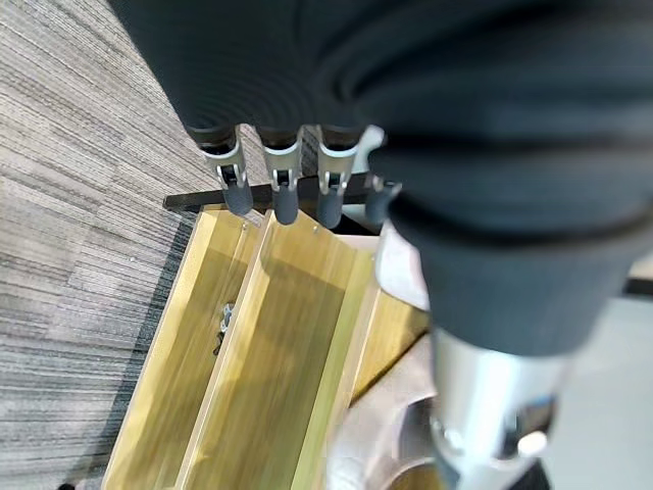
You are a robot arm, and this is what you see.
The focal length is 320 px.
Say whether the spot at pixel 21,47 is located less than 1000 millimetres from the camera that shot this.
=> yes
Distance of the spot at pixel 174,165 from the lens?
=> 609 millimetres
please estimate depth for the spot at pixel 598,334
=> 395 millimetres
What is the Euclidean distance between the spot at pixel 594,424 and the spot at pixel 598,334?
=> 105 millimetres
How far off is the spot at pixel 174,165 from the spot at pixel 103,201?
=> 139 millimetres
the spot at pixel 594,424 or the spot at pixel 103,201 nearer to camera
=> the spot at pixel 594,424
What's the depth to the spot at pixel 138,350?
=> 604 millimetres
